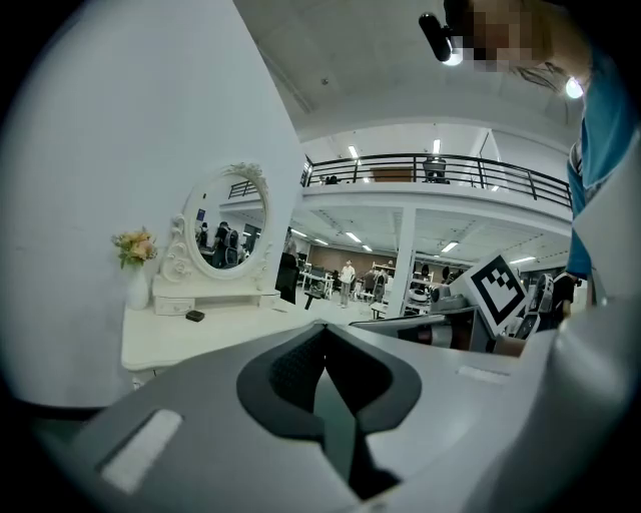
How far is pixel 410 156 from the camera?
99.57 inches

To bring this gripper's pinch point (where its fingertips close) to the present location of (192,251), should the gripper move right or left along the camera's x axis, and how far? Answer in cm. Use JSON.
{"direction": "left", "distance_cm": 63.2}

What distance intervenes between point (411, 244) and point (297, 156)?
2.13 metres

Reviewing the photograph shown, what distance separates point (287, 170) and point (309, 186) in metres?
2.51

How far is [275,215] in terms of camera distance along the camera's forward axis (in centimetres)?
105.8

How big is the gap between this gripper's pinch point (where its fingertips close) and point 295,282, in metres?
1.90

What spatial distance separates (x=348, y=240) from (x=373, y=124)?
3885 millimetres

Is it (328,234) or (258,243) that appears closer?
(258,243)

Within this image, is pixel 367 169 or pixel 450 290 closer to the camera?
pixel 450 290

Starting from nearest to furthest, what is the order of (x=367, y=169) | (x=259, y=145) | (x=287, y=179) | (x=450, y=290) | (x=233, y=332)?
(x=450, y=290), (x=233, y=332), (x=259, y=145), (x=287, y=179), (x=367, y=169)

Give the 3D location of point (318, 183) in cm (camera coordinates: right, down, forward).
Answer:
(-9.2, -176.5, 361.8)

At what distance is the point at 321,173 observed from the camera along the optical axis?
11.865 ft

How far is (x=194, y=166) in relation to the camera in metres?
0.54

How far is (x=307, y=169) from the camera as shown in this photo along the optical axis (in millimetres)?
3616

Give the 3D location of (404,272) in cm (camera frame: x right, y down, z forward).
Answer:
(134.2, 30.1, 231.6)

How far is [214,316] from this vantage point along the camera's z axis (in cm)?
59.0

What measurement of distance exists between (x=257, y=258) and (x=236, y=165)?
57.6 cm

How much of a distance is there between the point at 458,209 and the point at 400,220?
1.46 m

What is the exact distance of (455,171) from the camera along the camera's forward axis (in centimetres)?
215.6

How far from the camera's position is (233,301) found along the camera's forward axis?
32.01 inches

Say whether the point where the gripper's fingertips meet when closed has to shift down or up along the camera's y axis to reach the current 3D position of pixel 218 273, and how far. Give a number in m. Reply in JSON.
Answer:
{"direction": "down", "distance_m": 0.052}

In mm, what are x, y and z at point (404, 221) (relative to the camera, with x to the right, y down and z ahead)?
(1389, -545, 2379)

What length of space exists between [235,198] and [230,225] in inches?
6.44

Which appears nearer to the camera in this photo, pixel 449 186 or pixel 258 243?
pixel 258 243

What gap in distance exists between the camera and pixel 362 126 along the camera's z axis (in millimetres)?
3181

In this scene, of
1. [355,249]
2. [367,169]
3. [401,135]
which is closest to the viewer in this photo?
[367,169]

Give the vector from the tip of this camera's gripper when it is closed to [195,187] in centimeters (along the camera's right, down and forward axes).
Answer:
(-61.5, -37.0, 45.8)
